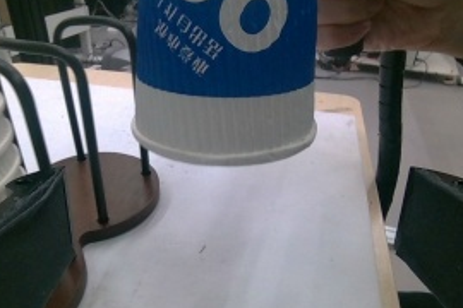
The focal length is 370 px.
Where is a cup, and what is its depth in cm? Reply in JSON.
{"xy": [227, 59], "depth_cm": 11.6}
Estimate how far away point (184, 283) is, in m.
0.229
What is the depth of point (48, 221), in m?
0.084
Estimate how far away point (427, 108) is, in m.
2.050
